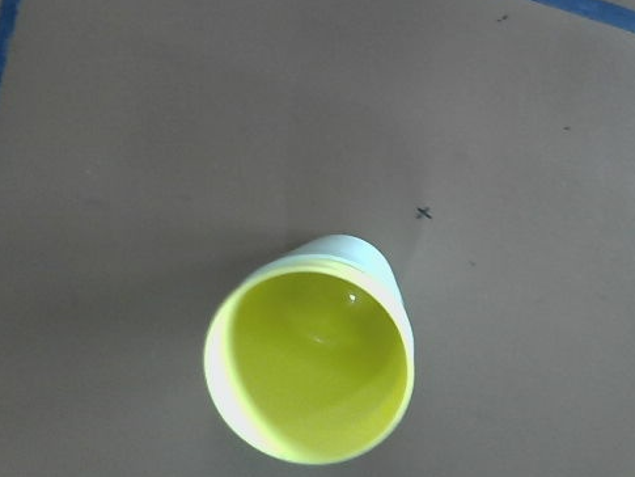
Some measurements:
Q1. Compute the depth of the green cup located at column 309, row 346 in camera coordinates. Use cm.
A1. It's roughly 30.8cm from the lens.

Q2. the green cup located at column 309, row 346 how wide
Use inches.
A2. Somewhere near 3.2in.

